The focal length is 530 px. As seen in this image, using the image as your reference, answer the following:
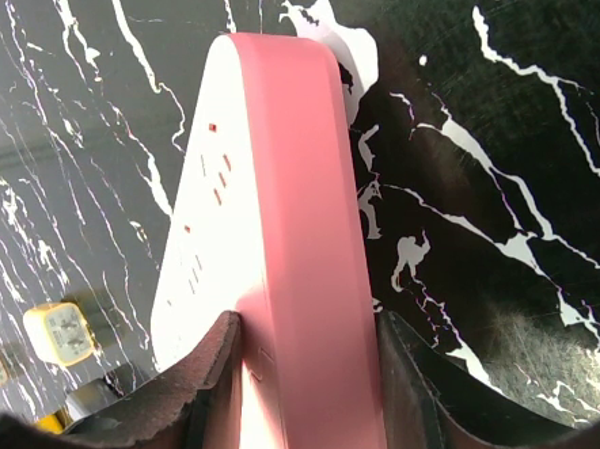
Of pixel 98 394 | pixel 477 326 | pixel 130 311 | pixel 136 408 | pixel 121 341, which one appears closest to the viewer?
pixel 136 408

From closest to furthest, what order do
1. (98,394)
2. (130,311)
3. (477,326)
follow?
(477,326)
(130,311)
(98,394)

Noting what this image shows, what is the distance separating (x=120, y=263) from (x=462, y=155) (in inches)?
8.99

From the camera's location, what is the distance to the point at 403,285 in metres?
0.165

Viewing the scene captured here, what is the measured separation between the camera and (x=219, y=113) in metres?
0.146

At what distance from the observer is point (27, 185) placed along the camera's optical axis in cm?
37.3

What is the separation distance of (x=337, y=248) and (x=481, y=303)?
48 mm

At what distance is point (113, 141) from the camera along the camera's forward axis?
0.877 feet

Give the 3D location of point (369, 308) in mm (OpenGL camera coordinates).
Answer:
(18, -21, -132)

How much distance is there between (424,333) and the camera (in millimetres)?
165

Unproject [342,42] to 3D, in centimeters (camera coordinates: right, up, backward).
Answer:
(1.2, 5.1, -15.3)

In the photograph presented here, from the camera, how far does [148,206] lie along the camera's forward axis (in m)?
0.264

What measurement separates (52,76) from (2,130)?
0.360ft

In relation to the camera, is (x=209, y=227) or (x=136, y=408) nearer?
(x=136, y=408)

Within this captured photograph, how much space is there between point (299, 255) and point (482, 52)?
6.5 centimetres

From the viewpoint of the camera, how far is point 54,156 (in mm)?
325

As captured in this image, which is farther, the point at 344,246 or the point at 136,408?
the point at 344,246

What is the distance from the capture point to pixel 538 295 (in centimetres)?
13.4

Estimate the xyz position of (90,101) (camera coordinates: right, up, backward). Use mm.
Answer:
(-104, 61, -271)

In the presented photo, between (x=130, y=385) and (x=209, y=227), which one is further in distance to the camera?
(x=130, y=385)

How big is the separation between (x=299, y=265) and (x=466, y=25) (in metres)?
0.070

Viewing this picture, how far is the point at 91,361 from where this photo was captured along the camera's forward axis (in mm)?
404

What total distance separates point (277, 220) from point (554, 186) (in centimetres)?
6.6
